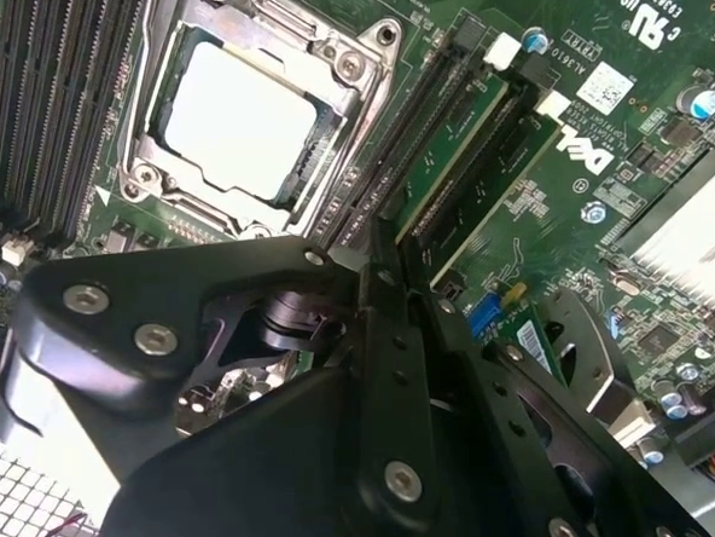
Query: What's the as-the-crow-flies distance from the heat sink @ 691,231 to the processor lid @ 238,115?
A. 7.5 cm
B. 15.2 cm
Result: B
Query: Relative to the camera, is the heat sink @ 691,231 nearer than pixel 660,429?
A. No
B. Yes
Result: B
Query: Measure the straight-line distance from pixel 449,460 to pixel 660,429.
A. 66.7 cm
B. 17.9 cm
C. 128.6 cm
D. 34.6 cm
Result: B
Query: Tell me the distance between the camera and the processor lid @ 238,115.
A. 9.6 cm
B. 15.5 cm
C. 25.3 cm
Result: B
